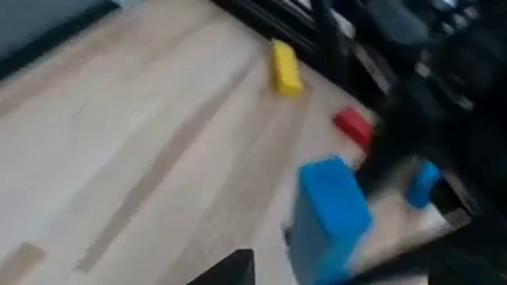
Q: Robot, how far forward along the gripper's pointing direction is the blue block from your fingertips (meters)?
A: Roughly 0.043 m ahead of the tips.
